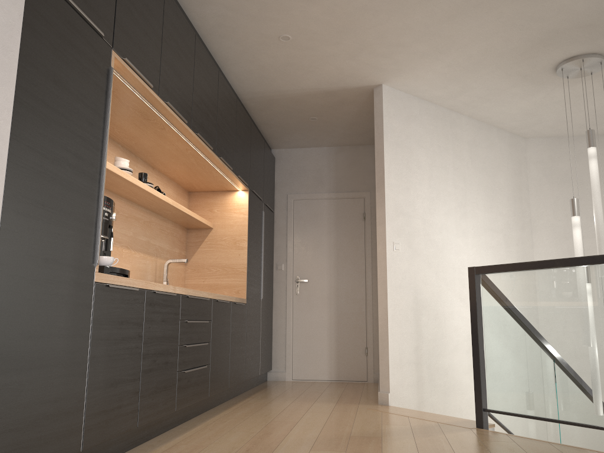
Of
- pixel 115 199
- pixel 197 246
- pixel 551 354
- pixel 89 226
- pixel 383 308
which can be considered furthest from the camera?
pixel 197 246

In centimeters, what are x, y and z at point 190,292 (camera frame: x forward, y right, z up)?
(339, -73, -43)

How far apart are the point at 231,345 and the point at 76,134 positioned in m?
2.56

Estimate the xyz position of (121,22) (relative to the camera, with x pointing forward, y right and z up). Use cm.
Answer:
(255, -88, 99)

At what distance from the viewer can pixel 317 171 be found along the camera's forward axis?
6.20 metres

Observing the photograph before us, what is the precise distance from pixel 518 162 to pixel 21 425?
5.35 meters

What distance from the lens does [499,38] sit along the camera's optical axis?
12.6 feet

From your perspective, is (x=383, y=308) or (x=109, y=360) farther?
(x=383, y=308)

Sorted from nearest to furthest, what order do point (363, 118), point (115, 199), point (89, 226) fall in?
point (89, 226) → point (115, 199) → point (363, 118)

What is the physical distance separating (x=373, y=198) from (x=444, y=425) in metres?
3.15

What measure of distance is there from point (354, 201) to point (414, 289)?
184 centimetres

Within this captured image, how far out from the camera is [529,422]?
3.55 m

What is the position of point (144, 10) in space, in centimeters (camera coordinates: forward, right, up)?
(280, -85, 115)

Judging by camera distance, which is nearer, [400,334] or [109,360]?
[109,360]

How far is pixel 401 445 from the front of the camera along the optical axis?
2.78m

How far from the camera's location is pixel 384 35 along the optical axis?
3815 mm

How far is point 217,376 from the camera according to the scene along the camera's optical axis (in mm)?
3923

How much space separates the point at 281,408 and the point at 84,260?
2282mm

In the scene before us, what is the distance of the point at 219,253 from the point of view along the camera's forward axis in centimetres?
491

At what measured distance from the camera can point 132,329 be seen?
2591 millimetres

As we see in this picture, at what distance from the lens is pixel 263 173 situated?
566 centimetres

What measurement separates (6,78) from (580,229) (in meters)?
3.85

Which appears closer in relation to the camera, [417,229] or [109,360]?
[109,360]
